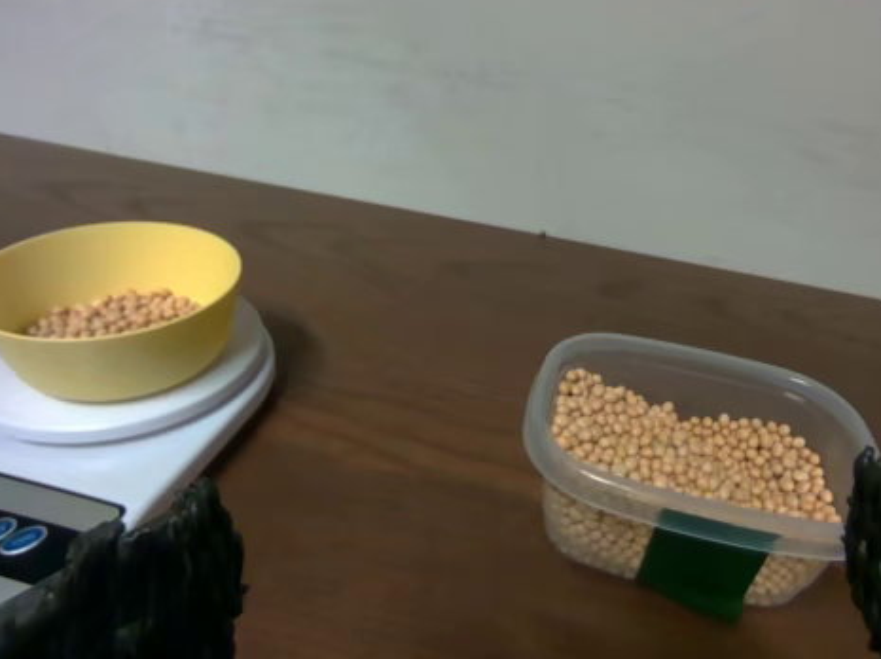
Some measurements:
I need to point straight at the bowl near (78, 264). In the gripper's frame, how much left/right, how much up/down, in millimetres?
247 millimeters left, then 43 millimeters down
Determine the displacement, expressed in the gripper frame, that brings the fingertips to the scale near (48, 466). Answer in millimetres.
214 millimeters left, then 104 millimeters down, then 147 millimeters forward
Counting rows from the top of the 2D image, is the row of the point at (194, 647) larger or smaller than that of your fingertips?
larger
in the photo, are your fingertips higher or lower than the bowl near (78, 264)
lower
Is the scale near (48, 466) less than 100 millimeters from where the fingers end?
no
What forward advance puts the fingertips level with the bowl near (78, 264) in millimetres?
about 243 millimeters
